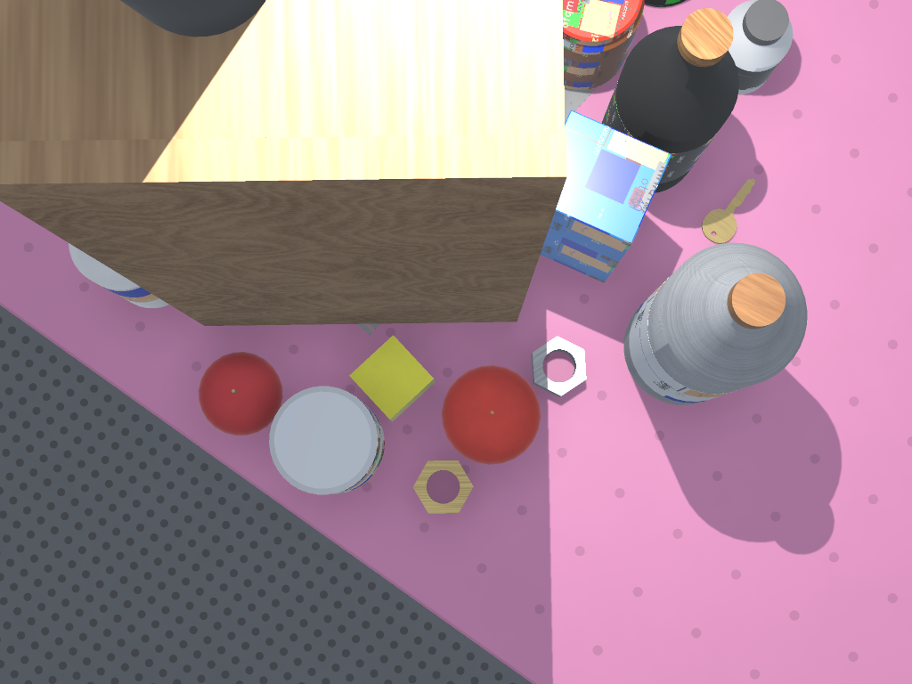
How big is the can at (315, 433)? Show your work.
Actual size ≈ 7.8 cm
Edges: (282, 406), (369, 478)
Apparent size = sqrt((369 - 282)^2 + (478 - 406)^2) = 113 px
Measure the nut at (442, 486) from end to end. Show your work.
Actual size ≈ 4.3 cm
Edges: (413, 486), (472, 486)
Apparent size = 472 - 413 = 59 px
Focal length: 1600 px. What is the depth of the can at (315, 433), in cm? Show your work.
Distance = focal length * actual size / apparent size = 1600 * 7.8 / 113 = 110.4 cm
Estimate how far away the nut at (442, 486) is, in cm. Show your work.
Distance = focal length * actual size / apparent size = 1600 * 4.3 / 59 = 116.6 cm
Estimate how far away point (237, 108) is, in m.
0.64
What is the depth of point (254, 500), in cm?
197.2
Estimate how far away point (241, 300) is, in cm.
104.3
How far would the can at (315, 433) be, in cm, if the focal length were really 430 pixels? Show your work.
Distance = focal length * actual size / apparent size = 430 * 7.8 / 113 = 29.7 cm
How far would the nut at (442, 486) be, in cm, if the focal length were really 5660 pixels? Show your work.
Distance = focal length * actual size / apparent size = 5660 * 4.3 / 59 = 412.5 cm
